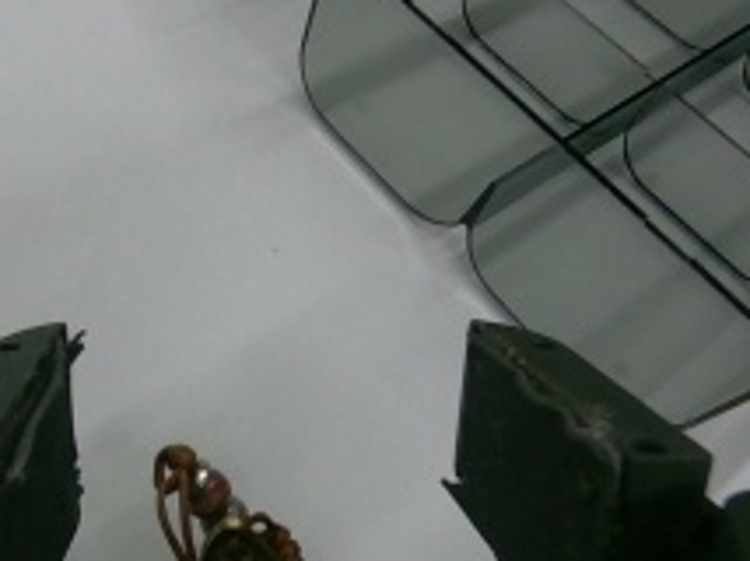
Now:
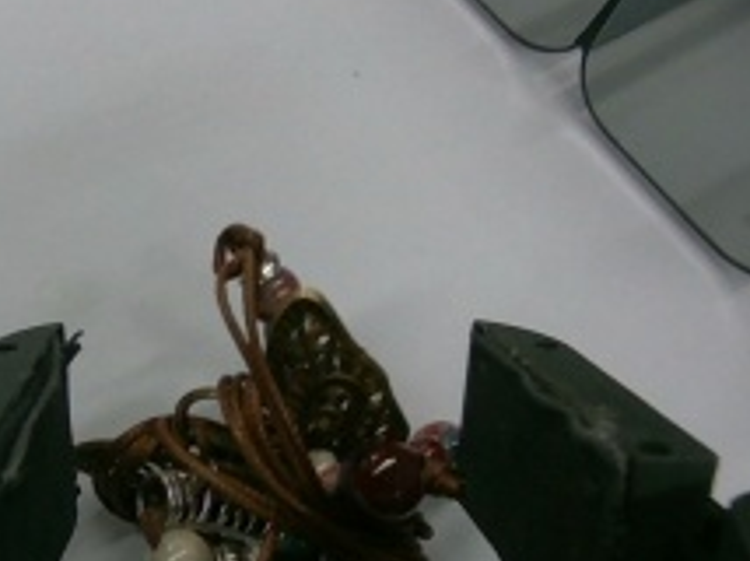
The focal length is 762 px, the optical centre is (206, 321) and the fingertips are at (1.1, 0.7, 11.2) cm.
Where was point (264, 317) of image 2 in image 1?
[199, 516]
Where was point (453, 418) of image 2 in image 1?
out of view
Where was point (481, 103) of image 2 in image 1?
[385, 271]
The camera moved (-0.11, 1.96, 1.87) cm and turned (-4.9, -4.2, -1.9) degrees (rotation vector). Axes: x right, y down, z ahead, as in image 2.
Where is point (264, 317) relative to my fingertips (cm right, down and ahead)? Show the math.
Match in image 1: (199, 516)
Lens distortion: small
Corrected for the turn = (199, 516) rotated by (4.9, 4.2, 1.9) degrees = (249, 449)
Disparity in y = 449 - 317 = 132 px
Pixels from centre = 449 - 321 = 128 px
Depth = (focal length * move down - pixels from centre * move ahead) / disparity = (762 * 1.96 - 128 * 1.87) / 132 = (1493.52 - 239.36) / 132 = 1254.16 / 132 = 9.5 cm
Right of the camera = (x - centre x) * depth / focal length = (264 - 206) * 9.5 / 762 = 0.7 cm
Down from the camera = (y - centre y) * depth / focal length = (317 - 321) * 9.5 / 762 = 0.0 cm
Offset = (right, down, depth) - fingertips = (0.7, 0.0, 9.5) - (1.1, 0.7, 11.2) = (-0.4, -0.7, -1.7) cm
Between the fingers? maybe
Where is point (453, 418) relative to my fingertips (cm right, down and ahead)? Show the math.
Match in image 1: out of view, so can't triangulate
Estimated depth ≈ 12.9 cm
Right of the camera = (x - centre x) * depth / focal length = (453 - 206) * 12.9 / 762 = 4.2 cm
Down from the camera = (y - centre y) * depth / focal length = (418 - 321) * 12.9 / 762 = 1.6 cm
Offset = (right, down, depth) - fingertips = (4.2, 1.6, 12.9) - (1.1, 0.7, 11.2) = (3.1, 0.9, 1.7) cm
Between the fingers? maybe
